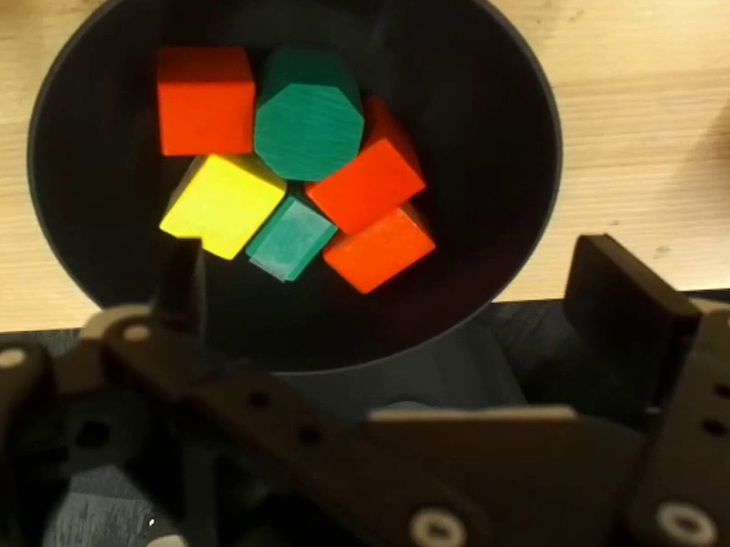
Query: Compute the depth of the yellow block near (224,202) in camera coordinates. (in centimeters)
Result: 24.7 centimeters.
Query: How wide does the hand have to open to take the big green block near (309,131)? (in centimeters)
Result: 3.6 centimeters wide.
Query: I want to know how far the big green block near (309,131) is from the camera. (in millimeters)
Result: Somewhere near 224 millimeters.
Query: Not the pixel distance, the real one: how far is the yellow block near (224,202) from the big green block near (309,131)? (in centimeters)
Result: It's about 4.5 centimeters.
